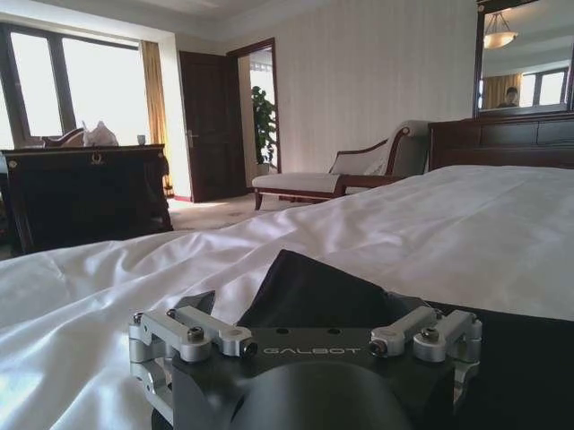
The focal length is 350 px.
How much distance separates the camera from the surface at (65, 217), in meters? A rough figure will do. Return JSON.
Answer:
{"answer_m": 2.8}
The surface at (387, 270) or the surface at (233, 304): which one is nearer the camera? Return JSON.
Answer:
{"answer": "surface at (233, 304)"}
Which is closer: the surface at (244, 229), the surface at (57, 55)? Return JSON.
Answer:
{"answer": "surface at (244, 229)"}
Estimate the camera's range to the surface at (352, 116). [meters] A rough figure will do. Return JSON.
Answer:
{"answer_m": 3.9}
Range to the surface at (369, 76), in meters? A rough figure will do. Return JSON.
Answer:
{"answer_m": 3.7}
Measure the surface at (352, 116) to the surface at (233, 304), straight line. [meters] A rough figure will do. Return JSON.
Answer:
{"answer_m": 3.9}
